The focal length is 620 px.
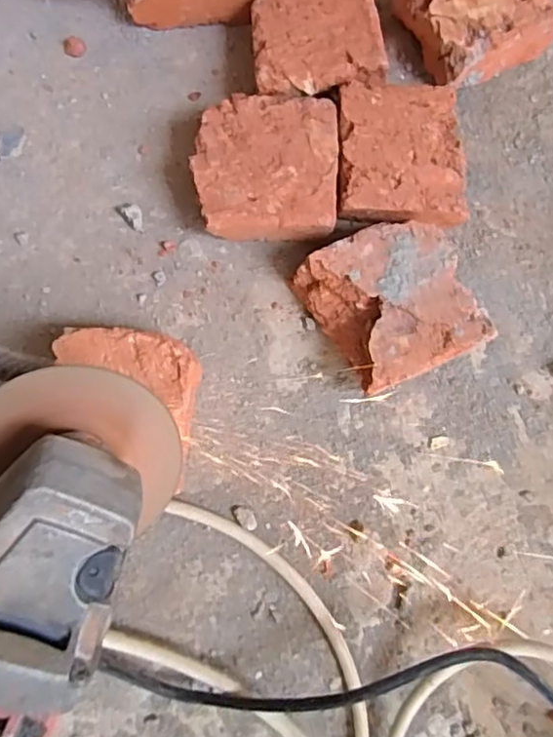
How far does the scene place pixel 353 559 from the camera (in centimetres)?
44.2

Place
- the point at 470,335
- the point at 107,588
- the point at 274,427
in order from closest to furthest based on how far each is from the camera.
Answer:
the point at 107,588 → the point at 470,335 → the point at 274,427

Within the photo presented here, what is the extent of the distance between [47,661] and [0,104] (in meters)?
0.433

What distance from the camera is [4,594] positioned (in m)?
0.225

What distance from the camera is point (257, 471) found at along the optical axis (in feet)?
1.480

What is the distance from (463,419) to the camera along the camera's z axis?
1.486 ft

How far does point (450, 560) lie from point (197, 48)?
1.463 feet

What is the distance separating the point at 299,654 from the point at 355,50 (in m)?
0.420

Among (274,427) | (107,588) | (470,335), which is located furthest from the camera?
(274,427)

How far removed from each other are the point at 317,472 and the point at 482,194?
0.250 m

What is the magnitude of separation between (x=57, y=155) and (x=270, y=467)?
0.974 ft

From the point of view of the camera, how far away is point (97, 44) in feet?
1.621

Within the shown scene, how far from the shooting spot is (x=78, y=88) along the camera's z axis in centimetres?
48.9

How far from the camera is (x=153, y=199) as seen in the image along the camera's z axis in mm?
478

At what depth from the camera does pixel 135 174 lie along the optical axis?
1.580 ft

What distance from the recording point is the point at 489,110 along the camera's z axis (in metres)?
0.478

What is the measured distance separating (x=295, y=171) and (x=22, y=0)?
1.000 feet

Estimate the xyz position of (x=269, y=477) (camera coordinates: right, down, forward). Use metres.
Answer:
(-0.004, 0.071, 0.451)

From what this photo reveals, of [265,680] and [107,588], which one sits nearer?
[107,588]

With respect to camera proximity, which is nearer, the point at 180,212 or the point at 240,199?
the point at 240,199

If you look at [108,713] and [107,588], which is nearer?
[107,588]

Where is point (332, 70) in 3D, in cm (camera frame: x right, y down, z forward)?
(4.1, -22.4, 42.8)

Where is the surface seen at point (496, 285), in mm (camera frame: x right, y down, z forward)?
(170, -67, 465)
